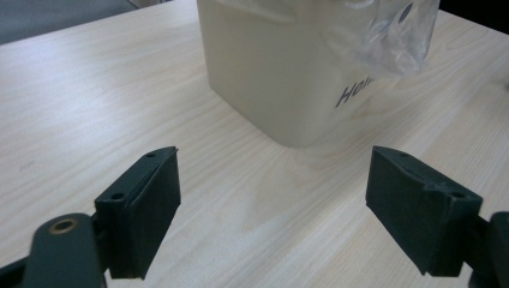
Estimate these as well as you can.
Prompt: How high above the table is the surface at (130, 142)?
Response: Its height is 0.0 cm.

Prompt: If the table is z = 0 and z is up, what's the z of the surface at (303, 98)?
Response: Its height is 5.9 cm.

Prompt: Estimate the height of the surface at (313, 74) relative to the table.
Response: It's 8.1 cm up.

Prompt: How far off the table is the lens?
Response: It's 18.0 cm up.

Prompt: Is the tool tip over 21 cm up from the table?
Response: no

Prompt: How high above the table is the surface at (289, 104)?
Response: Its height is 4.8 cm.

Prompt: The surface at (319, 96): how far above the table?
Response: It's 6.2 cm up.

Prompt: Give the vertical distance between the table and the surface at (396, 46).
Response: Its height is 9.6 cm.

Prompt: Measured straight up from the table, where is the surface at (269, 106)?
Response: It's 3.5 cm up.

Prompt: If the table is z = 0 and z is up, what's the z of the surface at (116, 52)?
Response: Its height is 0.0 cm.

